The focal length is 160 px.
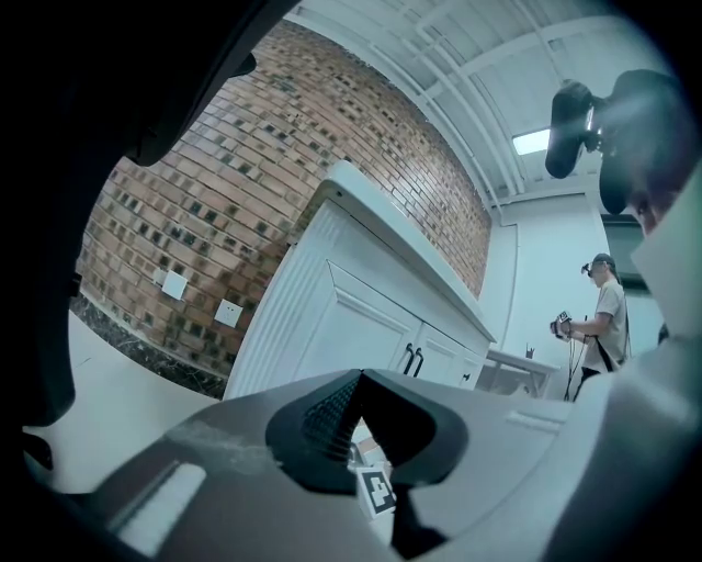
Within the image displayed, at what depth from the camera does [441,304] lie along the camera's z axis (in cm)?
43.0

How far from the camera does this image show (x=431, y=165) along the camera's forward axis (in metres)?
1.099

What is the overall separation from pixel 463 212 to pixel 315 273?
1.688 m

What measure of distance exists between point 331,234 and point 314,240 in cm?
3.2

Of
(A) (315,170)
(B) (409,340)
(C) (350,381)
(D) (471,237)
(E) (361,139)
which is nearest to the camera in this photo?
(C) (350,381)

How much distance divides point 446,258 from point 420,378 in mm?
1077

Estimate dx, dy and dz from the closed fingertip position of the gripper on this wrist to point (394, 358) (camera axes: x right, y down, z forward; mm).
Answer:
(80, 116, 247)

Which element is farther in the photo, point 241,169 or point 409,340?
point 241,169

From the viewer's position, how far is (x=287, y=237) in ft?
2.122

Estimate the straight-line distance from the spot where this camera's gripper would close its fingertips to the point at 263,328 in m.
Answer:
0.176

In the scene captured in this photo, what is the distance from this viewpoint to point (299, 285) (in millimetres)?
241

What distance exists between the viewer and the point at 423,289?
0.385m

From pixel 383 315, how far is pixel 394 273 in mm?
88

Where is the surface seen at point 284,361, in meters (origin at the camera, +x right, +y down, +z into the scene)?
(-0.110, 0.120, 0.232)

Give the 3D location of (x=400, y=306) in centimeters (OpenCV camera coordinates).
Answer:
(9.9, 4.9, 35.4)

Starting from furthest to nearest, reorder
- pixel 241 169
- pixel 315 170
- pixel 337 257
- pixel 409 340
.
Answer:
pixel 315 170 → pixel 241 169 → pixel 409 340 → pixel 337 257

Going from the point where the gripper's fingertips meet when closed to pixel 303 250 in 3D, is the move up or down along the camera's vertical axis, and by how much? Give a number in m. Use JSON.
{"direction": "up", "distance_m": 0.104}

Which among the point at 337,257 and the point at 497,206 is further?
the point at 497,206

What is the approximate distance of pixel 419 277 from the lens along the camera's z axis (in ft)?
1.226

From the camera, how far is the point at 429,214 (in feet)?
3.560

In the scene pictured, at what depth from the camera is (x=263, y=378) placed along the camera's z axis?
216mm

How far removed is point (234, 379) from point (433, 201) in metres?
1.423

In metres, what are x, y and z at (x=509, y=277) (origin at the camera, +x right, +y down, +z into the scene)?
(1.651, -0.080, 1.406)

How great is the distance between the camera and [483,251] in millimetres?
1617

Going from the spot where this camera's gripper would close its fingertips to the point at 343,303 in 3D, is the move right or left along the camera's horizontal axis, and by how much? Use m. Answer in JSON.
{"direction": "left", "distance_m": 0.029}

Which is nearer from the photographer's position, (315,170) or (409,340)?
(409,340)

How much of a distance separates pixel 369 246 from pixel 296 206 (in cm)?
52.4
